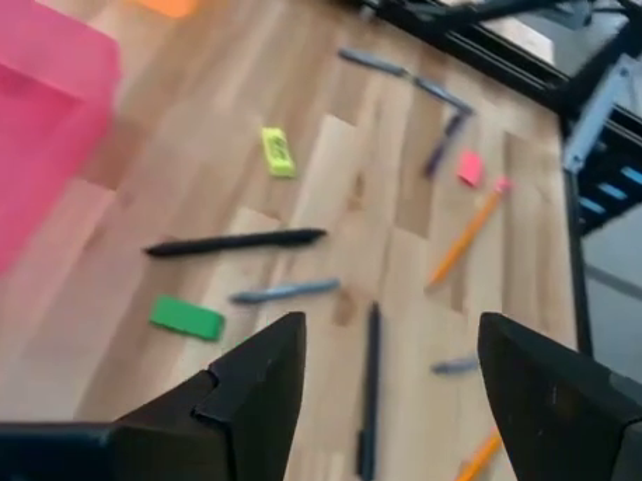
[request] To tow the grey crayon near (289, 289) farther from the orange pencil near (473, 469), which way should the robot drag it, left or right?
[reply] left
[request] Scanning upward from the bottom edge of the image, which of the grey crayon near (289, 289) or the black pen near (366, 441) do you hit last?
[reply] the grey crayon
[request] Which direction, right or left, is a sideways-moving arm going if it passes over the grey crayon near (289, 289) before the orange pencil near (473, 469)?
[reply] right
